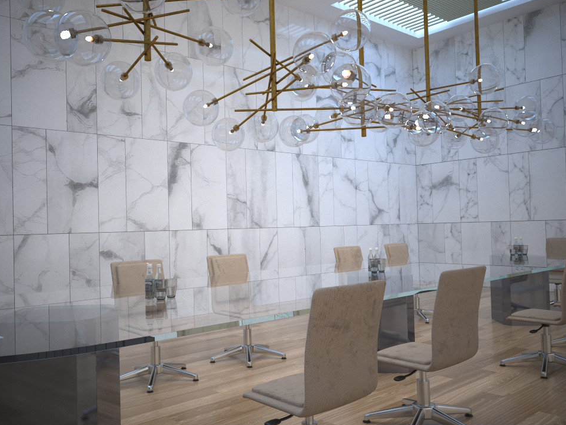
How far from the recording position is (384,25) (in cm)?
994

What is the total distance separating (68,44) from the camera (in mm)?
2610

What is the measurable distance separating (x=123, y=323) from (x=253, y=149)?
6129mm

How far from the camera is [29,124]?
20.1 ft

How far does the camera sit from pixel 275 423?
2457 millimetres

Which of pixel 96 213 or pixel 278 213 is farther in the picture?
pixel 278 213

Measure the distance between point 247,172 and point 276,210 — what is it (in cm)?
83

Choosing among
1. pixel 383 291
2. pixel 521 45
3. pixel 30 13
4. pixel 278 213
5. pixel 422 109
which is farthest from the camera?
pixel 521 45

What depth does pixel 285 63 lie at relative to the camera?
29.2 ft

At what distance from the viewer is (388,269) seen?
4917mm

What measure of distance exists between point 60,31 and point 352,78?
1816 mm

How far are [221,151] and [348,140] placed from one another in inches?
116

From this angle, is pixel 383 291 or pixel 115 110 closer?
pixel 383 291

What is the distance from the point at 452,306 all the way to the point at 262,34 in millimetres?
6658

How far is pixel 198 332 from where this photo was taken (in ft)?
7.46

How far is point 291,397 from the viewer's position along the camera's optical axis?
8.08 feet

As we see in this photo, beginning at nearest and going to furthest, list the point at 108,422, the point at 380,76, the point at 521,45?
the point at 108,422 → the point at 521,45 → the point at 380,76

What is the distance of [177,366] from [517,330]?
388 centimetres

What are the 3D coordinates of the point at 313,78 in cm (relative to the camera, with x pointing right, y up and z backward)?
(26, 114, -450)

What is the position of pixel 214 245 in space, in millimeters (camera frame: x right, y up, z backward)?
(-1021, -489, -7789)

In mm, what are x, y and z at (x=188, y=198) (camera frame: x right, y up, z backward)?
(-1360, 199, -7523)

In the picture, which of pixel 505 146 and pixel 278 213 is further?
pixel 505 146

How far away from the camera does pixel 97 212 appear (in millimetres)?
6627
